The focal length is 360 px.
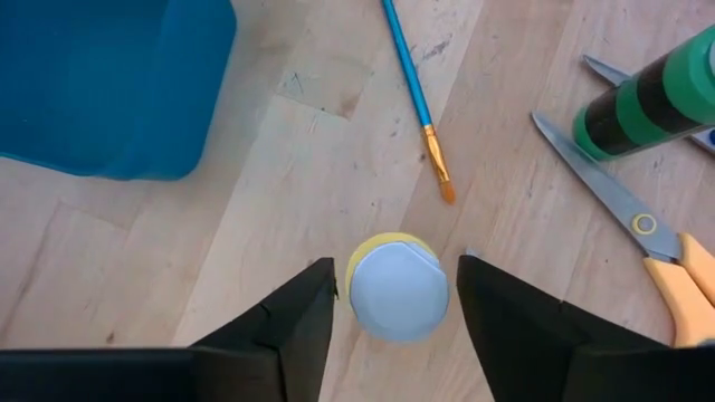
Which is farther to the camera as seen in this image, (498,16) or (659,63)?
(498,16)

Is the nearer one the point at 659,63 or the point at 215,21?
the point at 659,63

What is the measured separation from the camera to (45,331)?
197 mm

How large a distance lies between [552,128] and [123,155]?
0.204 metres

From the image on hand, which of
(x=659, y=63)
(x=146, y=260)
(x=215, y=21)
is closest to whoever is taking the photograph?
(x=659, y=63)

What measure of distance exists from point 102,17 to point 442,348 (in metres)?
0.272

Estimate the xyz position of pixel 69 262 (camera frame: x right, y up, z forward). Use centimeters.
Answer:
(-16.3, -3.3, 20.1)

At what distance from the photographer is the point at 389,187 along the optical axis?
7.77 inches

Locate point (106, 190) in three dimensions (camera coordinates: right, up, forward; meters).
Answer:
(-0.144, 0.008, 0.204)

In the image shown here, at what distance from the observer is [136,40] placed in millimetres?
210

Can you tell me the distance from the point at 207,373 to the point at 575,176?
207mm

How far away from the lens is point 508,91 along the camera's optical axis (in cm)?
19.9

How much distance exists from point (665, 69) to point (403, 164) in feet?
0.375

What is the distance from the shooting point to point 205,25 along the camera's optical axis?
16.8 centimetres

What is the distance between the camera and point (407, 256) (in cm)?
9.7

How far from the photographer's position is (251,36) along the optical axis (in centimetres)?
20.8

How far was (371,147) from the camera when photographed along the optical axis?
200mm
